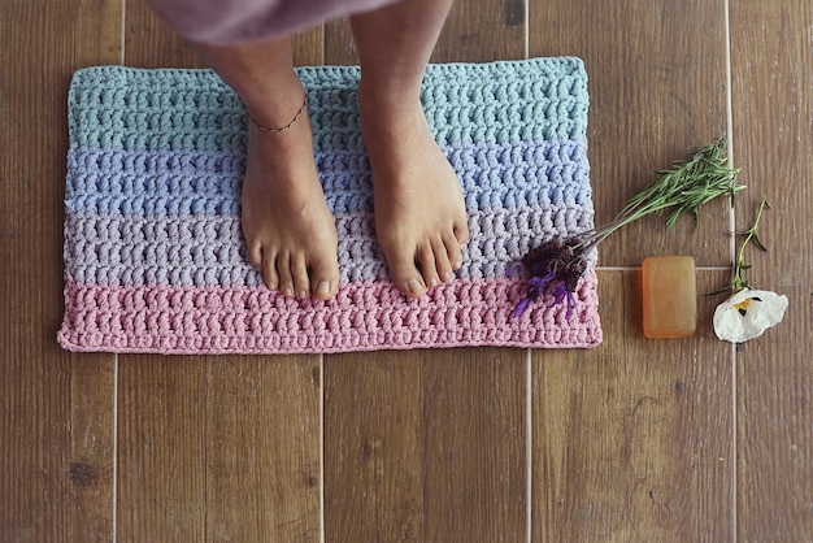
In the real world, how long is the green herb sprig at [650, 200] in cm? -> 31 centimeters
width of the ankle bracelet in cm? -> 6 centimeters
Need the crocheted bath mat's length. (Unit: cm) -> 62 centimeters
